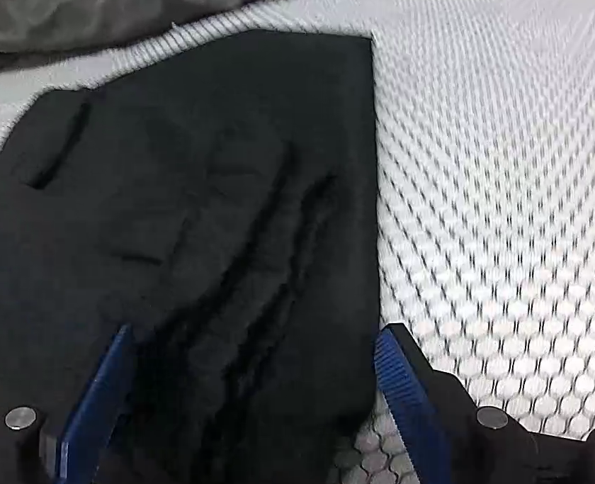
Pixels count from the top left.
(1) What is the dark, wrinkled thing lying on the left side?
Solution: A piece of black fabric, likely clothing
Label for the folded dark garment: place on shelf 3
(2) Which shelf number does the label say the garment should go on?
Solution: The label says it should go on shelf 3.
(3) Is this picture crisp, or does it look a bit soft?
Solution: It looks a bit soft and grainy, with little fine detail visible in the darkest areas.
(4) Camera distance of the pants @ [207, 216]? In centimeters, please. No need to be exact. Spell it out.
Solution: eighteen centimetres
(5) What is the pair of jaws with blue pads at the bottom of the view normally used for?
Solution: They are normally used for gripping and picking up objects.
